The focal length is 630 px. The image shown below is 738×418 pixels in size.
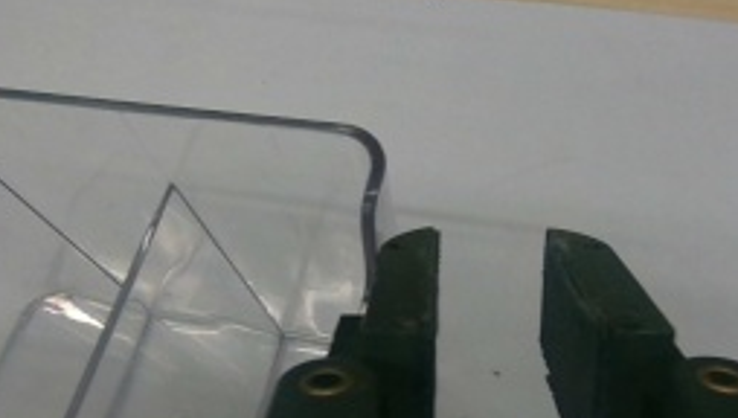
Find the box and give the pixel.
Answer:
[111, 233]

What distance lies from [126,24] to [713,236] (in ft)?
0.796

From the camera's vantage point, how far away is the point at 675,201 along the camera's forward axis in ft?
0.656

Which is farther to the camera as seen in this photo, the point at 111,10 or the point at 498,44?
the point at 111,10

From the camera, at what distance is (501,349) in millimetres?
181

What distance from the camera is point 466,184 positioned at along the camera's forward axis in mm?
214

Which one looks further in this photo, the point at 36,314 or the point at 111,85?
the point at 111,85

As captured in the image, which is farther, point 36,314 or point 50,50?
point 50,50

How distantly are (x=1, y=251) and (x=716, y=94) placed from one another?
0.254m

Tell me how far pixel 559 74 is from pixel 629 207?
6.3 cm

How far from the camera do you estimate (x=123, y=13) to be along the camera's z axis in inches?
11.15

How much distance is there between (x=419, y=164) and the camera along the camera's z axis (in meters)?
0.222

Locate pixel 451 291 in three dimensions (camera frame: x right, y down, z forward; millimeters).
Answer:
(26, 26, 193)

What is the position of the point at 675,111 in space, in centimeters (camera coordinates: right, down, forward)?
(11.1, -3.5, 21.9)

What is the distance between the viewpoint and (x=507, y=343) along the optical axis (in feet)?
0.594

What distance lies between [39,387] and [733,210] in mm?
221

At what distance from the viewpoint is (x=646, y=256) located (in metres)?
0.190

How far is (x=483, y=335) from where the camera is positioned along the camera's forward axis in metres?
0.184
